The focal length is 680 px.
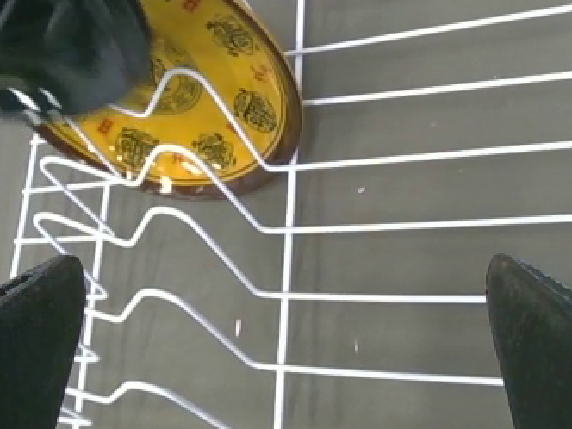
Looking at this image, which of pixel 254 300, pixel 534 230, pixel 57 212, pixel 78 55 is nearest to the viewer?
pixel 78 55

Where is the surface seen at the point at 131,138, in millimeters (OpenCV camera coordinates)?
(-78, -39, 345)

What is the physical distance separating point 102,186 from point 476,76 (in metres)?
0.215

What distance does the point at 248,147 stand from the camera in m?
0.318

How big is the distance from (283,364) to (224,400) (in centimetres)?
3.6

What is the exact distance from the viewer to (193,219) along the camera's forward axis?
356mm

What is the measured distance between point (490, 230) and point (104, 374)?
0.698ft

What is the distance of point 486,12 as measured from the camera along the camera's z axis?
1.004ft

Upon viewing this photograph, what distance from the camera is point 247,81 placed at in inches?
11.49

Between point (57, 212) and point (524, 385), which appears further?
point (57, 212)

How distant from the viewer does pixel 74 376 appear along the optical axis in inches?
14.60

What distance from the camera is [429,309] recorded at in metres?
0.291

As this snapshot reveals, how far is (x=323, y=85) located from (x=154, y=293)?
13.7 cm

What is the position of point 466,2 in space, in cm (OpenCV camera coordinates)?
(8.5, -10.0, 31.2)

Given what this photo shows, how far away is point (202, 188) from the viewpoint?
1.138 ft

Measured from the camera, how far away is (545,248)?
0.898ft

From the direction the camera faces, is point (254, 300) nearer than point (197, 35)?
No

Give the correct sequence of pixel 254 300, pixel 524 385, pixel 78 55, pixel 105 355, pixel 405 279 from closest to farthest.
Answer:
pixel 524 385, pixel 78 55, pixel 405 279, pixel 254 300, pixel 105 355

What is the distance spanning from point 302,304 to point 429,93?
0.376 ft

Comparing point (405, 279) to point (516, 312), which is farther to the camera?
point (405, 279)

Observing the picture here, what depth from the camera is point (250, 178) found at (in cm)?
33.5

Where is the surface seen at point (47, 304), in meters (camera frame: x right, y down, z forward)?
(-0.044, 0.017, 0.128)

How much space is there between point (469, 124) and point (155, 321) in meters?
0.186
